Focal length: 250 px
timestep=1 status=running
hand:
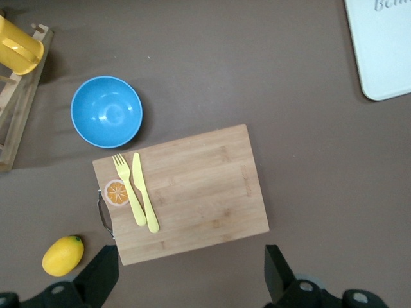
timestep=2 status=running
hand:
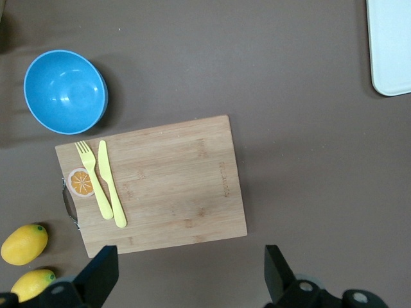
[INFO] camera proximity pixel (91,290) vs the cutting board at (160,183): pixel (91,290)
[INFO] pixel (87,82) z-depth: 43.4 centimeters
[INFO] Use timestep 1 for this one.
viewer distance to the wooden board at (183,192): 52.3 centimeters
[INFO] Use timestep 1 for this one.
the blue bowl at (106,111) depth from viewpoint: 50.3 centimeters
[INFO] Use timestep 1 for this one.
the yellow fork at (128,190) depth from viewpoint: 51.4 centimeters
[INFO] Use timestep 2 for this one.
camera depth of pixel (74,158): 46.4 centimeters
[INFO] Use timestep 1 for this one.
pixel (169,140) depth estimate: 52.7 centimeters
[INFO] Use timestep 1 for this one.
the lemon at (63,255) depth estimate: 49.3 centimeters
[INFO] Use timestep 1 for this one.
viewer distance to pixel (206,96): 52.0 centimeters
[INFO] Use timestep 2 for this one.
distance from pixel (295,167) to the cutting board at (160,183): 25.6 centimeters
